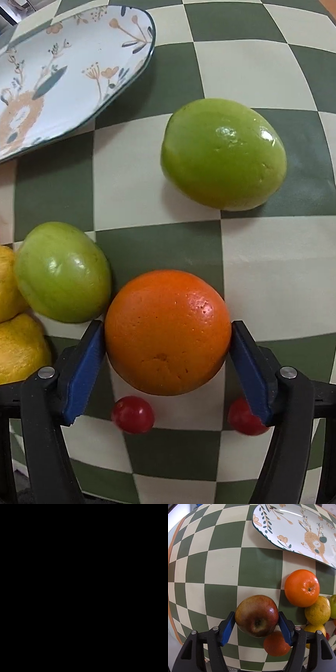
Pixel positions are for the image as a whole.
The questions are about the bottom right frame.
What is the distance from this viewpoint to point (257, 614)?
8.7 centimetres

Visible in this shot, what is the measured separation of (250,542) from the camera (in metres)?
0.136

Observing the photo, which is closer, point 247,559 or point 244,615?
point 244,615

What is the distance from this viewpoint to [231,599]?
150mm

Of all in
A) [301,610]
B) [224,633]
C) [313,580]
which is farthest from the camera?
[301,610]

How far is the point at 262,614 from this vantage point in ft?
0.286

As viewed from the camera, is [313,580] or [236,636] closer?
[313,580]

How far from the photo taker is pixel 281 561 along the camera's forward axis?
0.437 ft

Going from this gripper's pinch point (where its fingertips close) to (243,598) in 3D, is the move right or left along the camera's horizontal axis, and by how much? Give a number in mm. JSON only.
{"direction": "left", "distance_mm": 22}

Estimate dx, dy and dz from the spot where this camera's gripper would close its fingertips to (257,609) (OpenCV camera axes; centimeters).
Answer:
(0.0, -1.7, -4.0)

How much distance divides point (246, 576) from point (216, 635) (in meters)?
0.108

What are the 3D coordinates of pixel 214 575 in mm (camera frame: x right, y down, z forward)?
(-77, -26, 149)

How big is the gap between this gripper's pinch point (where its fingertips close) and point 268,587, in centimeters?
4.9

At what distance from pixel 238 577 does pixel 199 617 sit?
14.8cm

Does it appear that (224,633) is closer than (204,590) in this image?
Yes

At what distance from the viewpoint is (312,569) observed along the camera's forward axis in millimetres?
127

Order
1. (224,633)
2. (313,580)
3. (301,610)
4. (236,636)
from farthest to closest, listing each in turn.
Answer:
(236,636) > (301,610) > (313,580) > (224,633)

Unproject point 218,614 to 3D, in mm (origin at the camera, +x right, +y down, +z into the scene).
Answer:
(-73, 57, 156)

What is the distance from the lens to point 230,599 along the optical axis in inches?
5.90

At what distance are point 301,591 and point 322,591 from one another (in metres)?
0.099

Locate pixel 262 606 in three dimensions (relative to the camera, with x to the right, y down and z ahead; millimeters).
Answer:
(12, 22, 91)

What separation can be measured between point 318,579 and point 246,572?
0.506ft

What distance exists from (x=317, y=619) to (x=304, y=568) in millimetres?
100

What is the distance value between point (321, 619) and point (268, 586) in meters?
0.115

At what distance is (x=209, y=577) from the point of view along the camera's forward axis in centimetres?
15.1

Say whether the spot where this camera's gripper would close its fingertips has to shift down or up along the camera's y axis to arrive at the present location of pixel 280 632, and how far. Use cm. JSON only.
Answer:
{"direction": "down", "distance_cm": 4.4}

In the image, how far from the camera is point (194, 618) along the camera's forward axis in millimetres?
168
